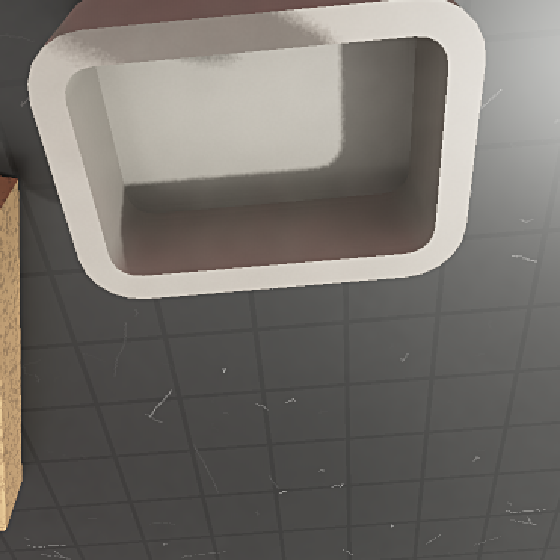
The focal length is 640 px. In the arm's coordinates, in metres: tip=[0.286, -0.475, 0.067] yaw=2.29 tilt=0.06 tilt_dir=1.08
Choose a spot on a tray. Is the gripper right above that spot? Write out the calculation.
Tray: pixel (263, 129)
Spot straight below the gripper: (261, 139)
Offset right in the image ≈ 0.000 m
Offset up in the image ≈ 0.004 m
Image right, in the arm's axes = (cos(yaw), sin(yaw)) = (cos(2.29), sin(2.29)) = (-0.659, 0.752)
Image up, in the arm's axes = (-sin(yaw), cos(yaw)) = (-0.752, -0.659)
Move = offset right × image right + offset up × image up = 0.000 × (-0.659, 0.752) + 0.004 × (-0.752, -0.659) = (-0.003, -0.003) m
Goal = tip + move = (0.286, -0.475) + (-0.003, -0.003) = (0.283, -0.478) m
Distance to move = √((-0.003)² + (-0.003)²) = 0.004 m
Lined up (within 0.02 m)? 0.004 < 0.02, so yes
